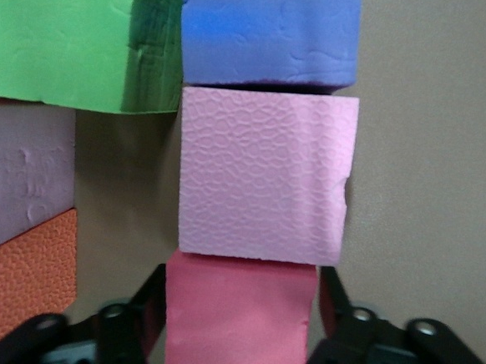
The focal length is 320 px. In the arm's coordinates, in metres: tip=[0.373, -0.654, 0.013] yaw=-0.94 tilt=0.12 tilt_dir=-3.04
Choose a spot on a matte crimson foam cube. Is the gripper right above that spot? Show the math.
Matte crimson foam cube: pixel (240, 318)
Spot straight below the gripper: (247, 289)
Error right in the image ≈ 0.002 m
Error up in the image ≈ 0.012 m (measured in the arm's xy plane; from this camera angle, the point appears below the landing spot)
Image right, in the arm's axes = (cos(yaw), sin(yaw)) = (cos(-0.94), sin(-0.94)) = (0.590, -0.808)
Image up, in the arm's axes = (-sin(yaw), cos(yaw)) = (0.808, 0.590)
Move = error right × image right + error up × image up = 0.002 × (0.590, -0.808) + 0.012 × (0.808, 0.590) = (0.011, 0.005) m
New position = tip + move = (0.373, -0.654) + (0.011, 0.005) = (0.384, -0.649) m
Distance to move = √(0.011² + 0.005²) = 0.012 m
Lined up (within 0.02 m)? 0.012 < 0.02, so yes
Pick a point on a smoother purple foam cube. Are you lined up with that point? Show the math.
Smoother purple foam cube: pixel (269, 22)
Spot straight below the gripper: (247, 289)
Error right in the image ≈ 0.015 m
Error up in the image ≈ 0.118 m
Image right, in the arm's axes = (cos(yaw), sin(yaw)) = (cos(-0.94), sin(-0.94)) = (0.590, -0.808)
Image up, in the arm's axes = (-sin(yaw), cos(yaw)) = (0.808, 0.590)
Move = error right × image right + error up × image up = 0.015 × (0.590, -0.808) + 0.118 × (0.808, 0.590) = (0.104, 0.057) m
New position = tip + move = (0.373, -0.654) + (0.104, 0.057) = (0.477, -0.597) m
Distance to move = √(0.104² + 0.057²) = 0.119 m
Lined up (within 0.02 m)? 0.119 ≥ 0.02, so no
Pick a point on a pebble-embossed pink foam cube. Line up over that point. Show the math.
Pebble-embossed pink foam cube: pixel (263, 173)
Spot straight below the gripper: (247, 289)
Error right in the image ≈ 0.012 m
Error up in the image ≈ 0.069 m
Image right, in the arm's axes = (cos(yaw), sin(yaw)) = (cos(-0.94), sin(-0.94)) = (0.590, -0.808)
Image up, in the arm's axes = (-sin(yaw), cos(yaw)) = (0.808, 0.590)
Move = error right × image right + error up × image up = 0.012 × (0.590, -0.808) + 0.069 × (0.808, 0.590) = (0.063, 0.031) m
New position = tip + move = (0.373, -0.654) + (0.063, 0.031) = (0.436, -0.623) m
Distance to move = √(0.063² + 0.031²) = 0.070 m
Already lined up (within 0.02 m)? 0.070 ≥ 0.02, so no
